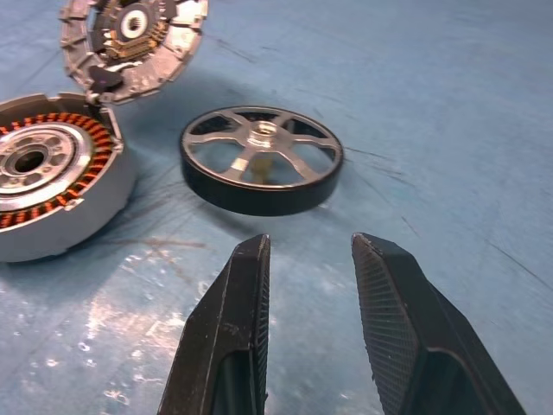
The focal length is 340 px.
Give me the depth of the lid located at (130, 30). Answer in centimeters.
19.1 centimeters
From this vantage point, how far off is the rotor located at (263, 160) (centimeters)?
18.5 centimeters
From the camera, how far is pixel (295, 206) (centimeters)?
16.6 centimeters
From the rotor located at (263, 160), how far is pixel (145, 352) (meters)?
0.108 meters
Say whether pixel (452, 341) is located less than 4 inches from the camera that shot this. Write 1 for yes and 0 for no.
1
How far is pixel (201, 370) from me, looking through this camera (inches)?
2.2 inches
